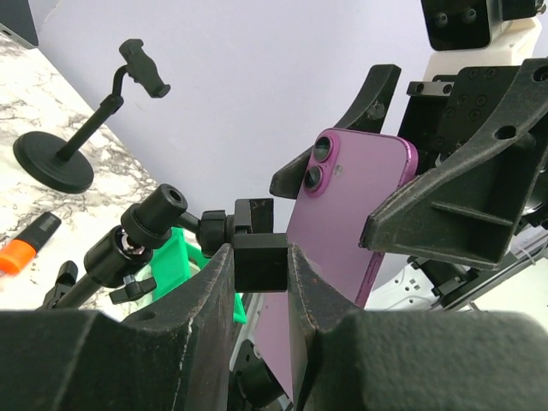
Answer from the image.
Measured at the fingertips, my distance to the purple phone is 2.5 inches.
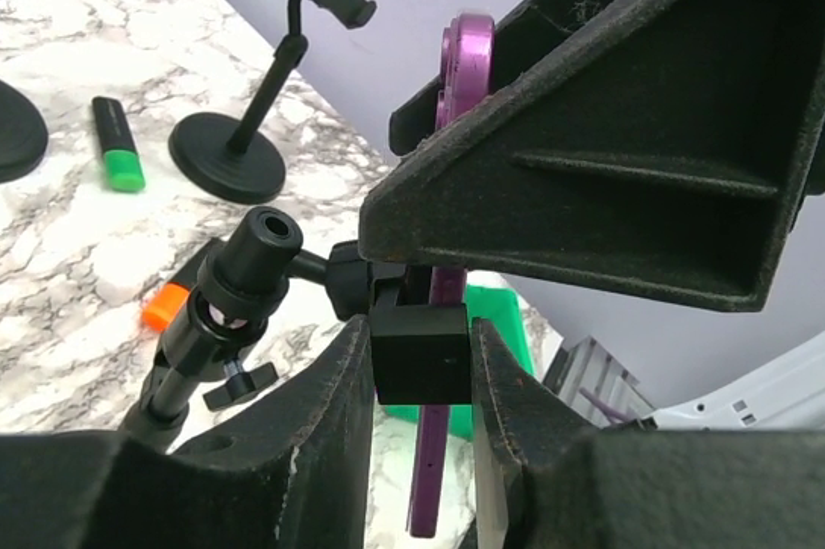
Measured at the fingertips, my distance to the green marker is 17.0 inches.
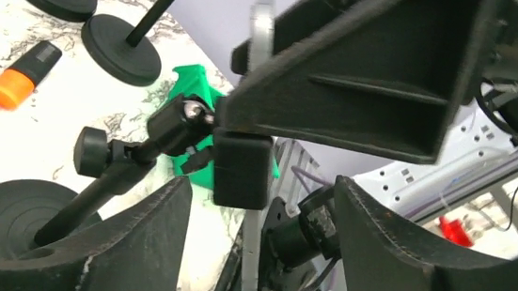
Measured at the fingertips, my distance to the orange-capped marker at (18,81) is 11.9 inches.
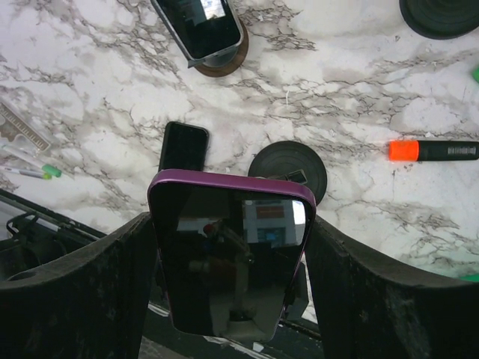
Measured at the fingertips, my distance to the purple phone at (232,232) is 0.5 inches.
